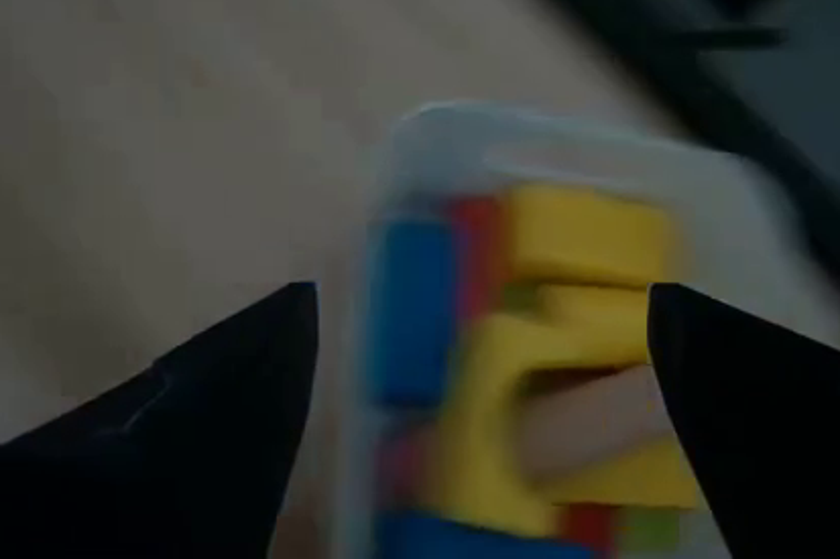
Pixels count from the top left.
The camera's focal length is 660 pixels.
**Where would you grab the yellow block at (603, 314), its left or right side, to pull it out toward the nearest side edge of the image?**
right

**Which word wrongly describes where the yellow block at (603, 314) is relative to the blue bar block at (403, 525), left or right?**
left

